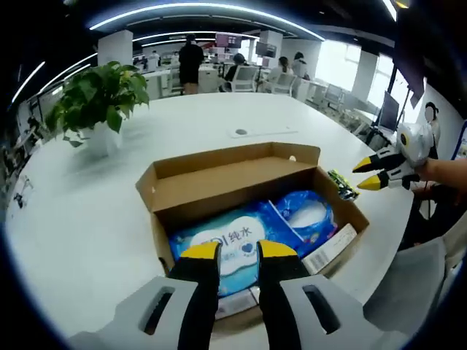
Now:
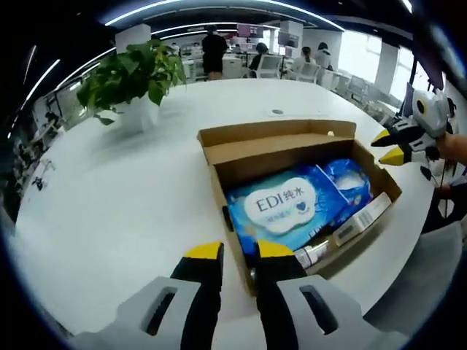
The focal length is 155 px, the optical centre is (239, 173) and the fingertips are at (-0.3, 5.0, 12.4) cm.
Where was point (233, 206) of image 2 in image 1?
[179, 246]
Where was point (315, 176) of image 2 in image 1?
[266, 214]
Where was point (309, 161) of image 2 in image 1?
[262, 196]
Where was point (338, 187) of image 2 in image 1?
[292, 225]
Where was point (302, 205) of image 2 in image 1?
[248, 247]
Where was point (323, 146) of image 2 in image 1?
[278, 179]
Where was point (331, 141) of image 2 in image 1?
[288, 173]
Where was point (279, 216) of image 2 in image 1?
[223, 258]
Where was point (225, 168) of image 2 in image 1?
[170, 211]
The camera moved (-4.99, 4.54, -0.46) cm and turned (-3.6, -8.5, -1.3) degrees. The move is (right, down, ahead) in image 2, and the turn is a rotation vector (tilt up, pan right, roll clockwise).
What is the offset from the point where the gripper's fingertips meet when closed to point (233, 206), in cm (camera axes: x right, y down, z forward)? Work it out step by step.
Match in image 1: (179, 246)
Lens distortion: too large to triangulate
Estimated depth ≈ 20.8 cm
Right of the camera = (x − centre x) × depth ÷ focal length = (233 − 239) × 20.8 ÷ 155 = -0.8 cm
Down from the camera = (y − centre y) × depth ÷ focal length = (206 − 173) × 20.8 ÷ 155 = 4.4 cm
Offset = (right, down, depth) − fingertips = (-0.8, 4.4, 20.8) − (-0.3, 5.0, 12.4) = (-0.5, -0.6, 8.4) cm
Between the fingers? no
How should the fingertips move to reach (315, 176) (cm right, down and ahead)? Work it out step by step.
Match in image 1: (266, 214)
Lens distortion: small
Without the rotation = (266, 214) rotated by (3.6, 8.5, 1.3) degrees = (289, 206)
Disparity in y = 206 − 176 = 30 px
Pixels from centre = 206 − 173 = 33 px
Depth = (focal length × move down − pixels from centre × move ahead) ÷ disparity = (155 × 4.54 − 33 × (-0.46)) ÷ 30 = (703.7 − (-15.18)) ÷ 30 = 718.88 ÷ 30 = 24.0 cm
Right of the camera ≈ 13.0 cm
Down from the camera ≈ 0.5 cm
Offset = (right, down, depth) − fingertips = (13.0, 0.5, 24.0) − (-0.3, 5.0, 12.4) = (13.3, -4.5, 11.6) cm
Between the fingers? no
